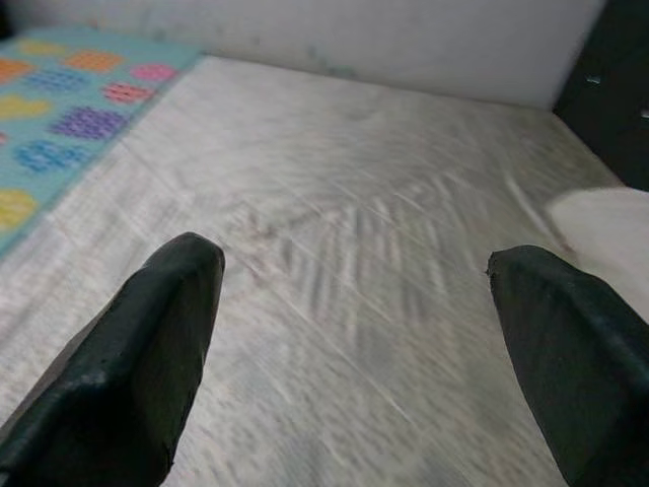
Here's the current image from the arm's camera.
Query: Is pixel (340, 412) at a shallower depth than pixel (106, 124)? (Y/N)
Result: Y
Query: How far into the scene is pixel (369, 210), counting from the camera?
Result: 79.2 centimetres
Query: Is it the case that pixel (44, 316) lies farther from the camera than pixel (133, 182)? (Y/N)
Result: N
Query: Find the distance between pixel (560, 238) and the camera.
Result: 82.0 centimetres
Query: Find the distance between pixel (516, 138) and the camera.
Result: 117.5 centimetres
